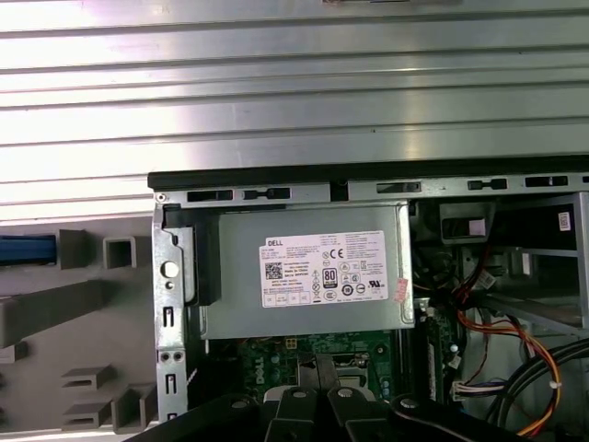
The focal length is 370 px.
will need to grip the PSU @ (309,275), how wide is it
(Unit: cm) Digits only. 8
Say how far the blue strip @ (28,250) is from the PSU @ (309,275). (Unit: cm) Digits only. 25
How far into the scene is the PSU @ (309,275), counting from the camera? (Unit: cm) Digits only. 22
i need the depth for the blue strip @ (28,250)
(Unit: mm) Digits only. 302
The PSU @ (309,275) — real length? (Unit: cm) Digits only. 12
